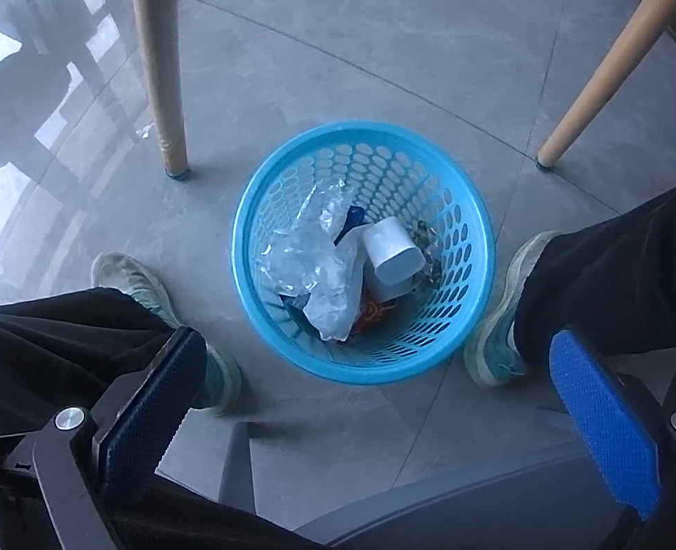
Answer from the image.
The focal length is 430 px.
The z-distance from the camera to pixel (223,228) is 651 millimeters.
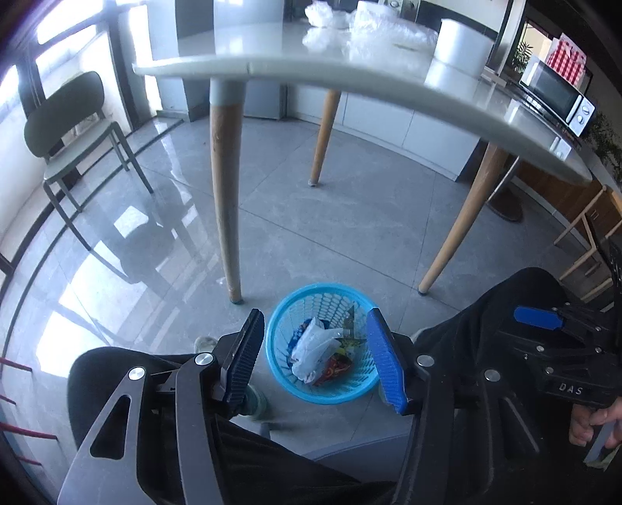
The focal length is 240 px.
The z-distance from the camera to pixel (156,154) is 1159 millimeters.
